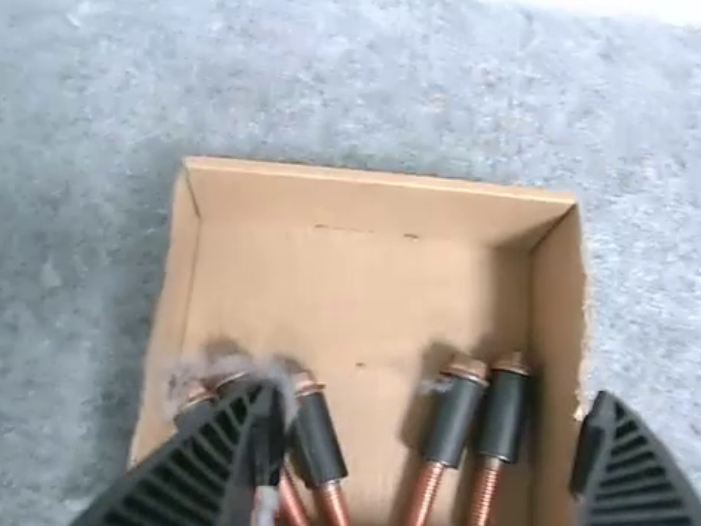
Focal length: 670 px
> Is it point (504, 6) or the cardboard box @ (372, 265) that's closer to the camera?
The cardboard box @ (372, 265).
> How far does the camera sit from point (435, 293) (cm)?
29.0 cm.
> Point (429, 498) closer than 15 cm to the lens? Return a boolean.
False
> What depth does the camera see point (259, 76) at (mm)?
317 mm.
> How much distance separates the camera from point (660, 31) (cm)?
34.2 cm.
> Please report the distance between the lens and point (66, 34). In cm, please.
31.5 cm.
